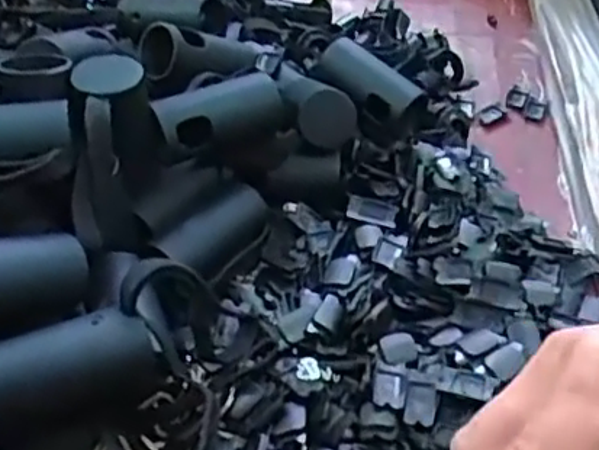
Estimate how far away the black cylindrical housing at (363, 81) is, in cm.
45.7
